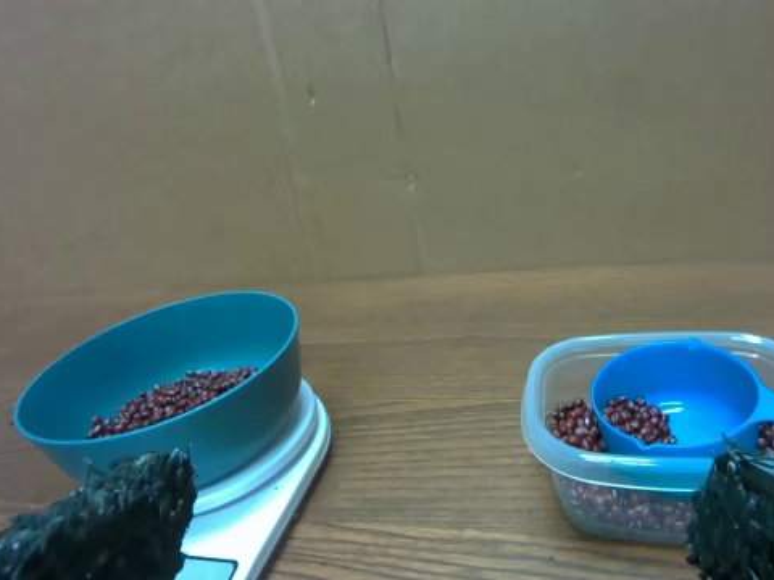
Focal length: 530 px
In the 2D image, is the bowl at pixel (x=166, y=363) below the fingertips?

no

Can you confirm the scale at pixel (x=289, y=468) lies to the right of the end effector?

no

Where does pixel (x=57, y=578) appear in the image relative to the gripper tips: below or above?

below

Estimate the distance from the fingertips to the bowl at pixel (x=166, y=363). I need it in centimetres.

37.9 centimetres

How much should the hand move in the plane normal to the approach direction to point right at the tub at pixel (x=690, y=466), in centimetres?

right: 10.7 centimetres / down: 10.0 centimetres

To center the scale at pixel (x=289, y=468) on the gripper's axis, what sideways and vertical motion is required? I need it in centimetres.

left: 10.7 centimetres / down: 17.6 centimetres

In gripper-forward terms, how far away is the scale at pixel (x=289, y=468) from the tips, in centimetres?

18.7 centimetres

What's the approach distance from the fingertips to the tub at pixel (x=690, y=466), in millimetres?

109 millimetres

